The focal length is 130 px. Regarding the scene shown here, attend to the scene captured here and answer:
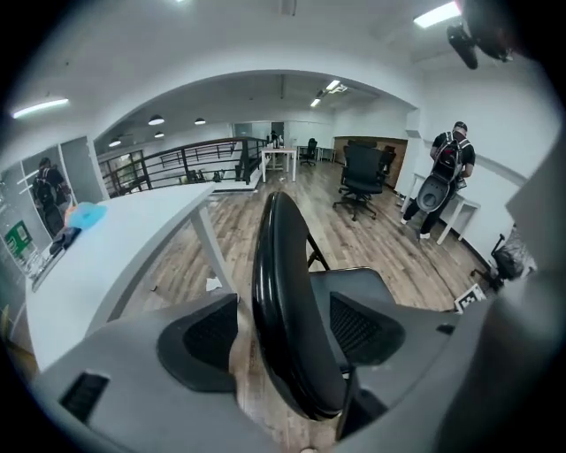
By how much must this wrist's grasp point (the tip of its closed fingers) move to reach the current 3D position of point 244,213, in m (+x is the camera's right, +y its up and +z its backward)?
(-0.565, 0.239, -1.704)

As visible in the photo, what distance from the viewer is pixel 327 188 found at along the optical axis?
2.802 meters

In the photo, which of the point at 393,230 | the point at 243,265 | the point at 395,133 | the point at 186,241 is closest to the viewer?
the point at 243,265

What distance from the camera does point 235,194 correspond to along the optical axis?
242.8cm

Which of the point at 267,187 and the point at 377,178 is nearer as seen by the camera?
the point at 377,178

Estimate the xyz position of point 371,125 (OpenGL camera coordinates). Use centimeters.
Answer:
(289.2, 338.0, -333.2)

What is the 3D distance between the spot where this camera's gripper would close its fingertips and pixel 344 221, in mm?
1774

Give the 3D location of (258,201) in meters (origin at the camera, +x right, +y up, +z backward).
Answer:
(-0.428, 0.425, -2.167)

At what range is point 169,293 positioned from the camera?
799mm

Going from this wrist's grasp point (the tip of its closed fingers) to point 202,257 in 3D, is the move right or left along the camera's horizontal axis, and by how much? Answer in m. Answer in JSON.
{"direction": "left", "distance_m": 0.779}

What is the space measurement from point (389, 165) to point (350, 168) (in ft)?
7.743

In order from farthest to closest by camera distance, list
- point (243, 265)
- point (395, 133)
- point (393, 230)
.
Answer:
point (395, 133) > point (393, 230) > point (243, 265)

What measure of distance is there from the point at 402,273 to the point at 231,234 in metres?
1.802

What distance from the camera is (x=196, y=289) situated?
866 millimetres

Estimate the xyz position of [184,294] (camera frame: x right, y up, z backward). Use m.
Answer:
(-0.765, -0.515, -0.820)

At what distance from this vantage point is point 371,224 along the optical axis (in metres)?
1.672

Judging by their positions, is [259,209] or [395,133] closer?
[259,209]

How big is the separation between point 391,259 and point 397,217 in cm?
122.4

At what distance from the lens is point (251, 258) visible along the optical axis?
3.842 feet

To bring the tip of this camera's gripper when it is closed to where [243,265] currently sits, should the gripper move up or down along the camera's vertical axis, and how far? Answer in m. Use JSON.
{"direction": "down", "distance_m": 0.282}

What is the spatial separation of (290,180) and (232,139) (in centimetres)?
166.0

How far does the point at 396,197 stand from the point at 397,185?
1.422 ft

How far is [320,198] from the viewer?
2.314 meters

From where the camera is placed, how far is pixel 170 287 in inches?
33.20

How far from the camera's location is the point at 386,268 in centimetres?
104.8

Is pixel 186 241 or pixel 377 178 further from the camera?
pixel 377 178

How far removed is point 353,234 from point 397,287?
2.421 ft
